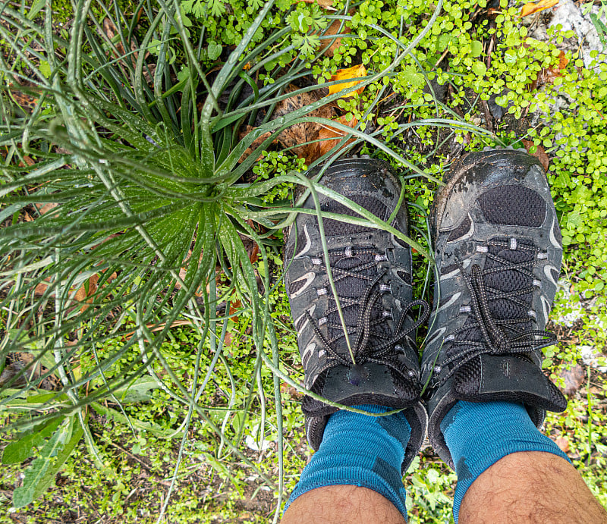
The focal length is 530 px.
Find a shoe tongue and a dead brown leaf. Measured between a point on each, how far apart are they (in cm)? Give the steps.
Shoe tongue: at (506, 383), depth ≈ 38.8 cm
Dead brown leaf: at (296, 130), depth ≈ 41.7 cm
Offset in the image plane ≈ 24.7 cm
Depth offset = 41.7 - 38.8 = 2.9 cm
Total distance = √(offset in the image plane² + depth offset²) = √(24.7² + 2.9²) = 24.9 cm
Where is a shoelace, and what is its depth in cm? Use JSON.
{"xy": [492, 325], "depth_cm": 41.6}
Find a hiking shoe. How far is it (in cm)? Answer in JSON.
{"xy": [492, 288], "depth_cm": 43.7}
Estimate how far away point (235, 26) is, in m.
0.41
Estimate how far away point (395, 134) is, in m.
0.43
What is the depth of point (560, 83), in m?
0.41
